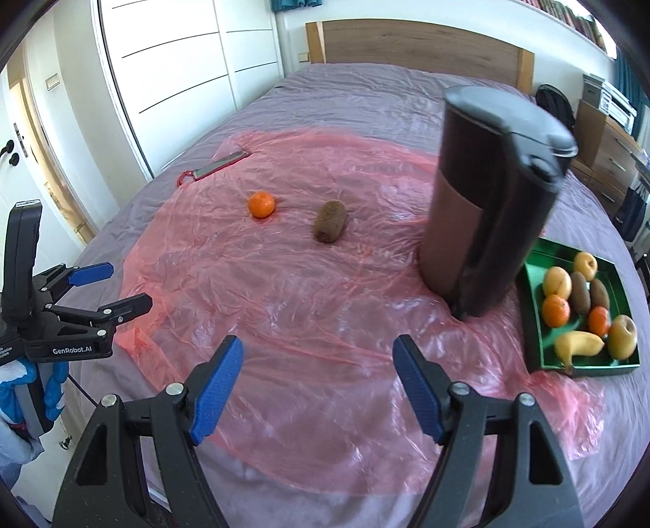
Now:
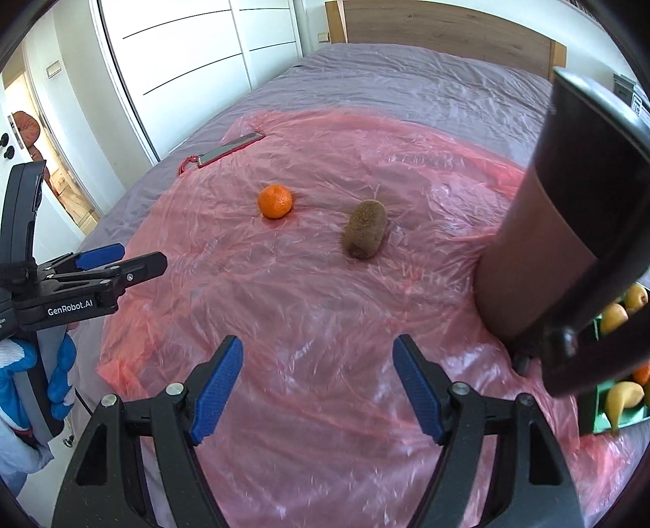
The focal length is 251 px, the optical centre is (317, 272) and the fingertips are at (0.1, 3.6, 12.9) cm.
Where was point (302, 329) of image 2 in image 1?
[283, 289]
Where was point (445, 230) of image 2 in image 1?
[391, 217]
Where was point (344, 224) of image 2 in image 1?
[313, 219]
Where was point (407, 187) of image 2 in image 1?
[363, 189]
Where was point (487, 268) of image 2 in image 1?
[425, 244]
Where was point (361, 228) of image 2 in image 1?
[325, 219]
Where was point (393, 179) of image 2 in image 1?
[352, 184]
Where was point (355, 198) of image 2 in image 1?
[322, 199]
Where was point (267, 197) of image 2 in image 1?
[255, 200]
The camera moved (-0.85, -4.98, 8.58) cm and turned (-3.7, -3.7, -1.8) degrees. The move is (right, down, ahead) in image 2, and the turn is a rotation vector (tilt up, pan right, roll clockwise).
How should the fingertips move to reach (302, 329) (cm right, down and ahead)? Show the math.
Match in image 1: (283, 289)
Lens distortion: small
Without the rotation = (283, 289) rotated by (3.7, 3.7, 1.8) degrees = (299, 272)
Disparity in y = 272 − 329 = -57 px
Pixels from centre = 272 − 272 = 0 px
Depth = (focal length × move down − pixels from centre × move ahead) / disparity = (251 × (-4.98) − 0 × 8.58) / (-57) = (-1249.98 − 0) / (-57) = -1249.98 / (-57) = 21.9 cm
Right of the camera = (x − centre x) × depth / focal length = (302 − 317) × 21.9 / 251 = -1.3 cm
Down from the camera = (y − centre y) × depth / focal length = (329 − 272) × 21.9 / 251 = 5.0 cm
Offset = (right, down, depth) − fingertips = (-1.3, 5.0, 21.9) − (0.1, 3.6, 12.9) = (-1.4, 1.4, 9.0) cm
Between the fingers? no
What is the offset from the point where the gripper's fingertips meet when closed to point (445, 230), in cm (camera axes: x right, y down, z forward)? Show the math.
Match in image 1: (391, 217)
Lens distortion: too large to triangulate
Depth ≈ 24.7 cm
Right of the camera ≈ 14.1 cm
Down from the camera ≈ -4.7 cm
Offset = (right, down, depth) − fingertips = (14.1, -4.7, 24.7) − (0.1, 3.6, 12.9) = (14.0, -8.3, 11.8) cm
Between the fingers? no
